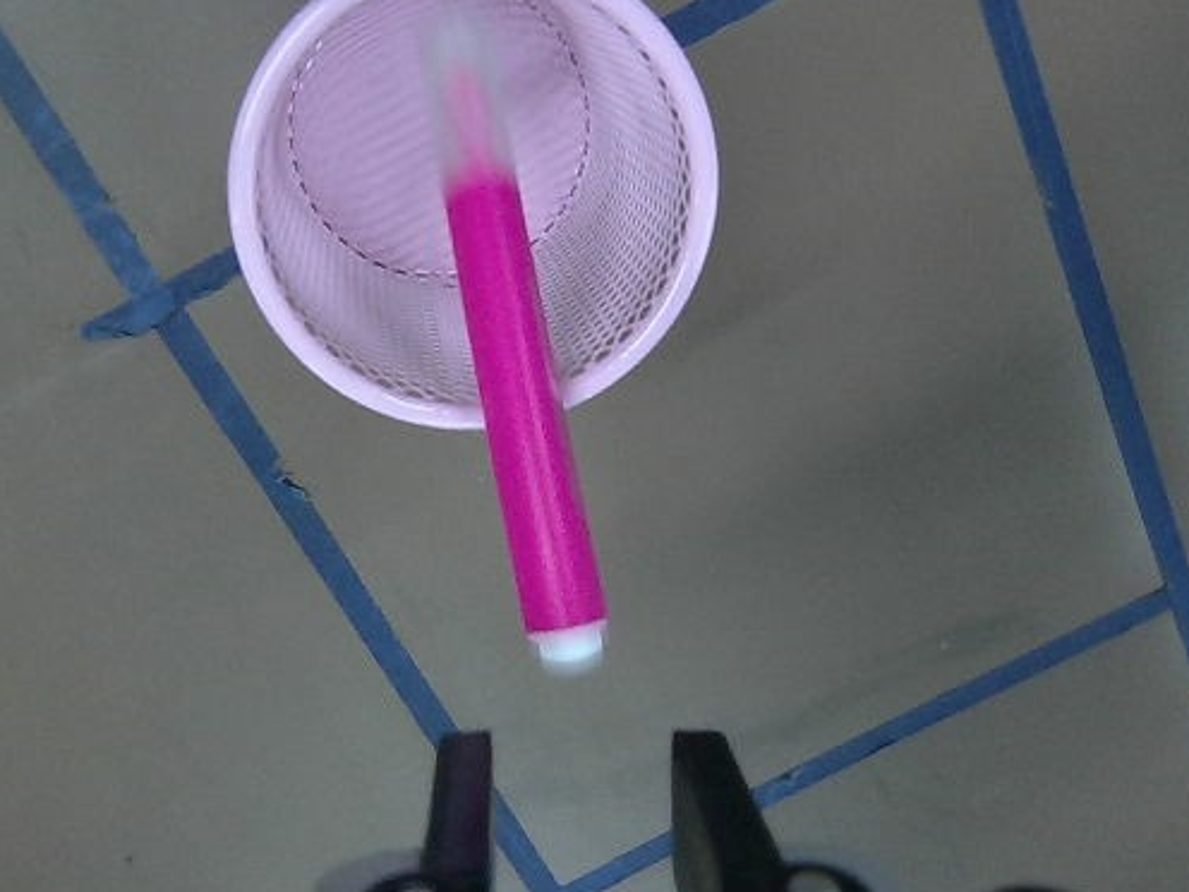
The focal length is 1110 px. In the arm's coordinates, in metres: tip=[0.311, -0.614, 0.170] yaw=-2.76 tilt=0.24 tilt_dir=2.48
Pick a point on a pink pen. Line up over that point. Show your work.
Pink pen: at (557, 574)
Going straight down, the gripper lands at: (471, 430)
Gap right in the image ≈ 0.002 m
Gap up in the image ≈ 0.021 m (as if seen from straight overhead; perspective puts the point's pixel below the landing spot)
Image right, in the arm's axes = (cos(yaw), sin(yaw)) = (cos(-2.76), sin(-2.76)) = (-0.928, -0.372)
Image up, in the arm's axes = (-sin(yaw), cos(yaw)) = (0.372, -0.928)
Move = gap right × image right + gap up × image up = 0.002 × (-0.928, -0.372) + 0.021 × (0.372, -0.928) = (0.006, -0.020) m
New position = tip + move = (0.311, -0.614) + (0.006, -0.020) = (0.317, -0.634) m
Distance to move = √(0.006² + (-0.020)²) = 0.021 m
Already lined up (within 0.02 m)? 0.021 ≥ 0.02, so no
